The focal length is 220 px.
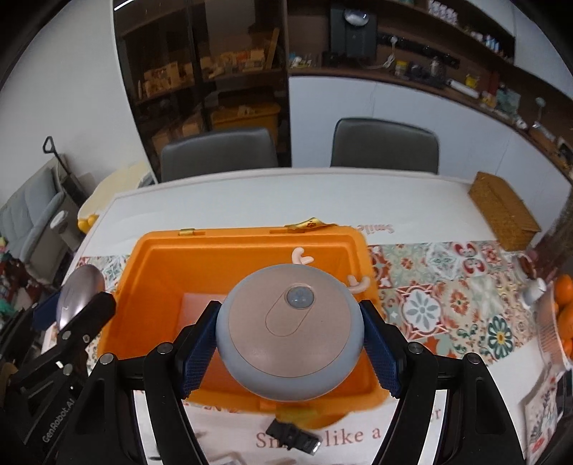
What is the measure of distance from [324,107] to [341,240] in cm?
85.8

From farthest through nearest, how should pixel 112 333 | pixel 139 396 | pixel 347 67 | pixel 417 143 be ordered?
pixel 347 67
pixel 417 143
pixel 139 396
pixel 112 333

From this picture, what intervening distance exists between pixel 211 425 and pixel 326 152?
1.11m

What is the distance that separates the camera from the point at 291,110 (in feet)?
2.79

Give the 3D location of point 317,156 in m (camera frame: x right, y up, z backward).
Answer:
(0.137, 0.447, -1.027)

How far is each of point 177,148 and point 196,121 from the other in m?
0.62

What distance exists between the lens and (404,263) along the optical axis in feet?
1.28

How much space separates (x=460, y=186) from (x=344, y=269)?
0.65m

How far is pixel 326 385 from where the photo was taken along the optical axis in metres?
0.08

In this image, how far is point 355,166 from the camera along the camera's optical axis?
62.7 cm

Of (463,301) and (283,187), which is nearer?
(463,301)

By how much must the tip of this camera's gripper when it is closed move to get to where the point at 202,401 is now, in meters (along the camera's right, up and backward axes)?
(-0.072, -0.089, -0.007)

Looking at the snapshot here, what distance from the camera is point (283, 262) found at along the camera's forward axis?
10.86 inches

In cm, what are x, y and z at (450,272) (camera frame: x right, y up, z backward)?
(32.9, -5.3, -36.4)

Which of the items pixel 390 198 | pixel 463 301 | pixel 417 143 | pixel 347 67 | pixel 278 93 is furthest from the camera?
pixel 278 93

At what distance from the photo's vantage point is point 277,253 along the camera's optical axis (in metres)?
0.26

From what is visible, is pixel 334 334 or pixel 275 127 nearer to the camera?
pixel 334 334

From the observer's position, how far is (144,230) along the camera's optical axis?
48.1 cm

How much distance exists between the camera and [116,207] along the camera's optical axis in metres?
0.56

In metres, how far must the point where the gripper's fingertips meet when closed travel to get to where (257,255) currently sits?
0.15

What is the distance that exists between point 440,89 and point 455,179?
703 millimetres

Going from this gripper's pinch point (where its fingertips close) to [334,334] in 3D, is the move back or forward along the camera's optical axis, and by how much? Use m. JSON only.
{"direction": "back", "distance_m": 0.044}

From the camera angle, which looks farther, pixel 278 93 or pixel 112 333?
pixel 278 93

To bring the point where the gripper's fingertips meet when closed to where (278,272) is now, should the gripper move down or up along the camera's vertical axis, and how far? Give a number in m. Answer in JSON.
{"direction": "up", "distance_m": 0.024}

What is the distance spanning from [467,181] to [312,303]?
0.87 meters

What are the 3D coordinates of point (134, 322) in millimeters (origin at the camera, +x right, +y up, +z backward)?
(-193, -94, -212)

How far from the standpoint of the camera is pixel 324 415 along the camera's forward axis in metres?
0.13
